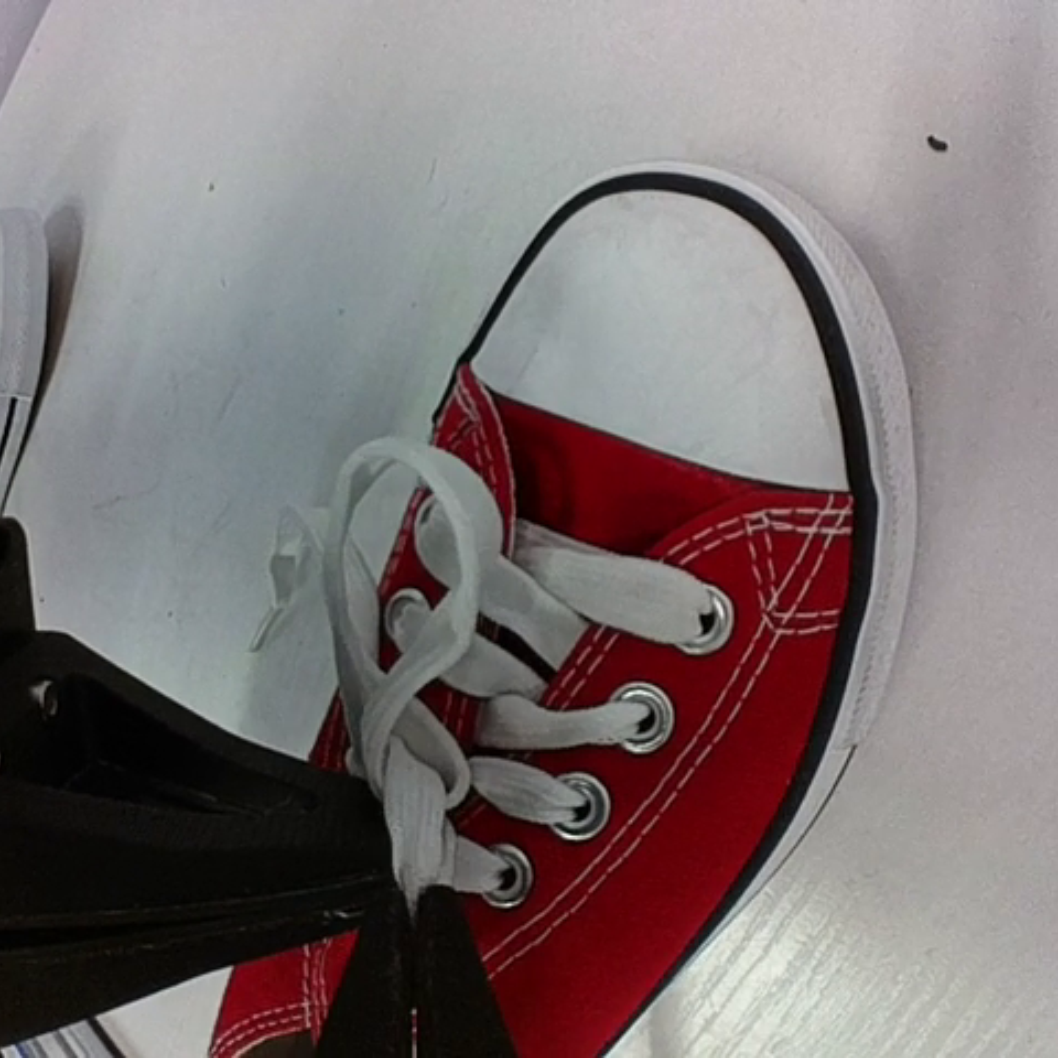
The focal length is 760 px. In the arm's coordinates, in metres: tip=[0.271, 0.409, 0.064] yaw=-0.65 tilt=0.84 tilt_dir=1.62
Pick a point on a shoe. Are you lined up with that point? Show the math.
Shoe: at (613, 655)
Where the gripper would land, going straight down: (491, 882)
Offset right in the picture ≈ 0.018 m
Offset up in the picture ≈ 0.035 m
Picture right, in the arm's axes = (cos(yaw), sin(yaw)) = (cos(-0.65), sin(-0.65)) = (0.796, -0.605)
Picture up, in the arm's axes = (-sin(yaw), cos(yaw)) = (0.605, 0.796)
Move = offset right × picture right + offset up × picture up = 0.018 × (0.796, -0.605) + 0.035 × (0.605, 0.796) = (0.036, 0.017) m
Goal = tip + move = (0.271, 0.409) + (0.036, 0.017) = (0.307, 0.426) m
Length of the move = √(0.036² + 0.017²) = 0.040 m
Lined up (within 0.02 m)? 0.040 ≥ 0.02, so no
